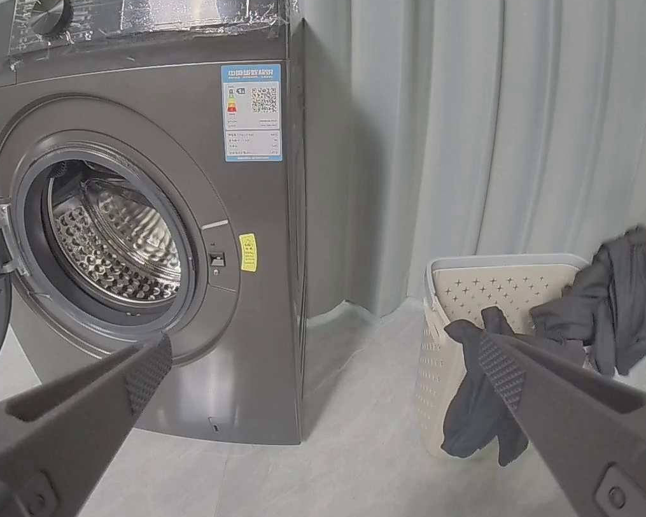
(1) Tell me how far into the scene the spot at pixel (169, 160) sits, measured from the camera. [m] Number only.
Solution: 0.374
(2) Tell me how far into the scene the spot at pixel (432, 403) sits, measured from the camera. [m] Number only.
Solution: 0.620
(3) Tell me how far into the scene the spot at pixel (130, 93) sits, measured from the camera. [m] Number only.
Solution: 0.321
